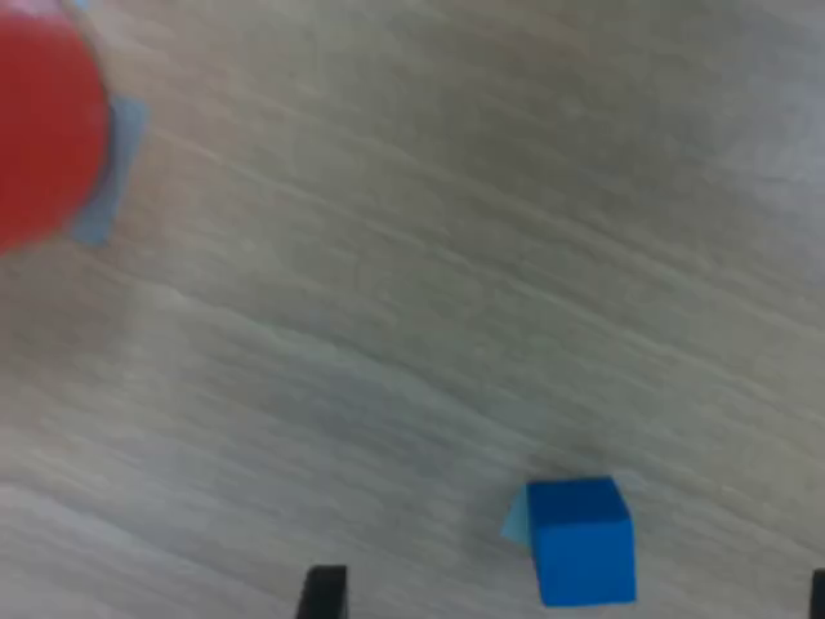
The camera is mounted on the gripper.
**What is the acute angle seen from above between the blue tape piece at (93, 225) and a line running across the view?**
approx. 67 deg

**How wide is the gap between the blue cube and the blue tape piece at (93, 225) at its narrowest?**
approx. 0.14 meters

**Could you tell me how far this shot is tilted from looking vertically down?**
approx. 14 deg

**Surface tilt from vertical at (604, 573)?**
approx. 89 deg

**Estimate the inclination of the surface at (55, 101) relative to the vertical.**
approx. 7 deg

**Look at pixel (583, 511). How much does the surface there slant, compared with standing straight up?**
approx. 4 deg

